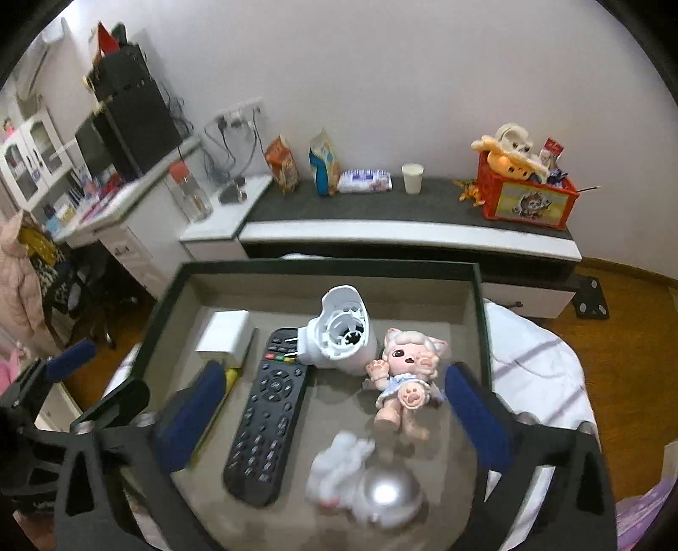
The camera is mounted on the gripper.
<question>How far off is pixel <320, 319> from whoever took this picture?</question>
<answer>Roughly 18 cm.</answer>
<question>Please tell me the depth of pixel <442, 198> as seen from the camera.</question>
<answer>About 80 cm.</answer>
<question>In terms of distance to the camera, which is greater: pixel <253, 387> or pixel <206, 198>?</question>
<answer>Pixel <206, 198>.</answer>
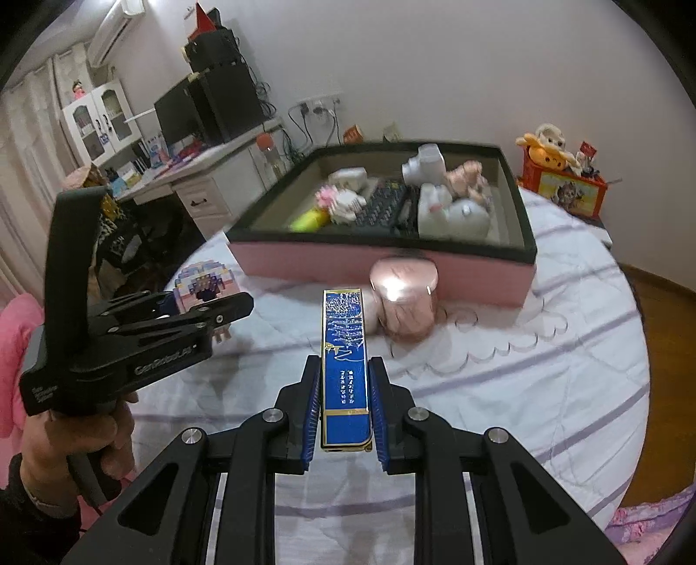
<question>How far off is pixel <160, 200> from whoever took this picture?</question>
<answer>Roughly 147 cm.</answer>
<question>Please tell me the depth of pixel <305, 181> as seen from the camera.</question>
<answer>About 37 cm.</answer>
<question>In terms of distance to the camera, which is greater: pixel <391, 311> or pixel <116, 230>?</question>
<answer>Pixel <116, 230>.</answer>
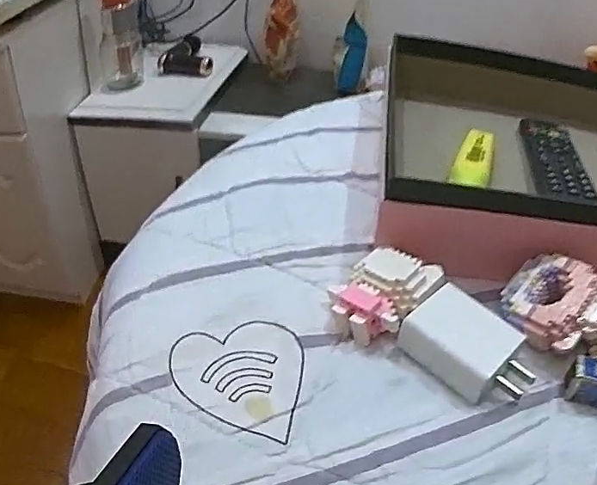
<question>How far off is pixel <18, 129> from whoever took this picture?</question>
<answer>Roughly 91 cm.</answer>
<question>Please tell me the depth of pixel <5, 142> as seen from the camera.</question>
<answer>About 93 cm.</answer>
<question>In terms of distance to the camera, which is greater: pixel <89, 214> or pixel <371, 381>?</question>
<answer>Pixel <89, 214>.</answer>
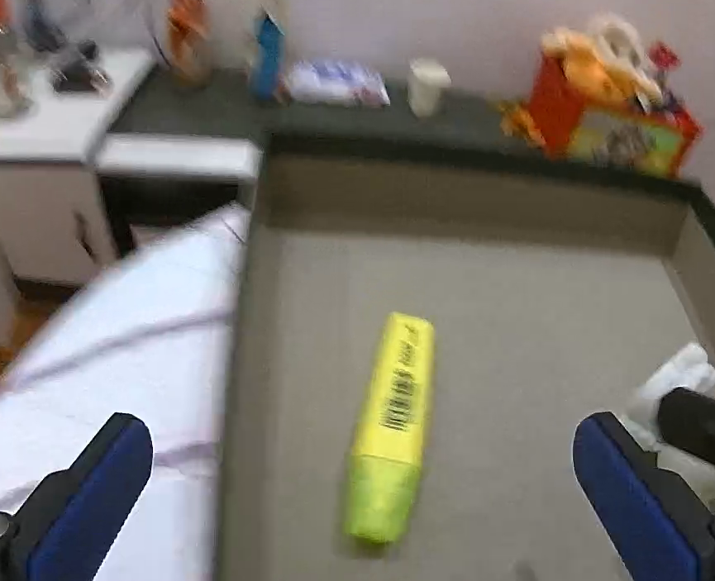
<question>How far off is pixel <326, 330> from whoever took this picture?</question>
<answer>Roughly 24 cm.</answer>
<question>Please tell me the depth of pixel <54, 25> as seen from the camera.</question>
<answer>About 88 cm.</answer>
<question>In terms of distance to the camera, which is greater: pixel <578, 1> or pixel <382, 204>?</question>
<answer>Pixel <578, 1>.</answer>
